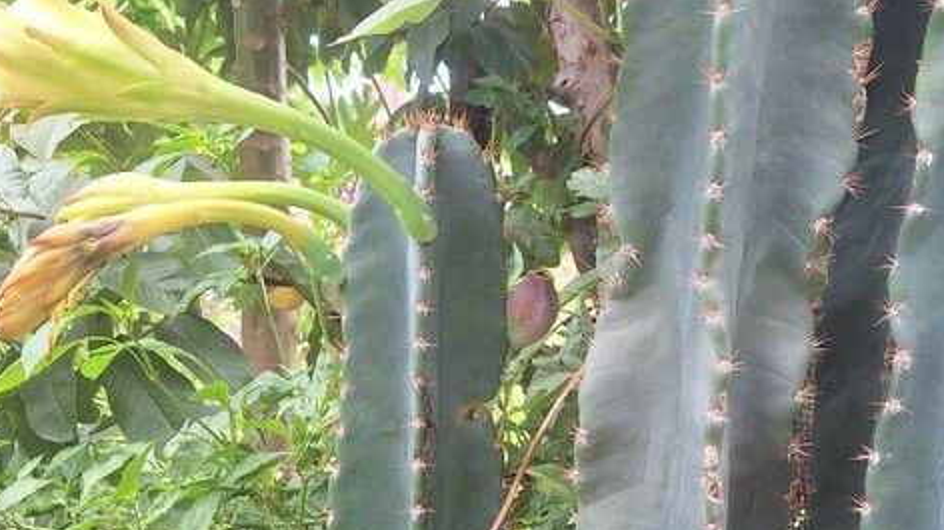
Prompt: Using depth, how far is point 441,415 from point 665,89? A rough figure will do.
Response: 1 foot

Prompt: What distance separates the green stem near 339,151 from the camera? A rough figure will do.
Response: 4 feet

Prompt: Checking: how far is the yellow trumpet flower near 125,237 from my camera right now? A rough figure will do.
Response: 4 feet

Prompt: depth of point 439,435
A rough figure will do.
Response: 4 feet

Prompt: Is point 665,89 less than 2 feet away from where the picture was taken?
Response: No

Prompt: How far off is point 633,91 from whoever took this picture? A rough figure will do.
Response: 4 feet

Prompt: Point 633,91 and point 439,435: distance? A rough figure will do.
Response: 1 foot

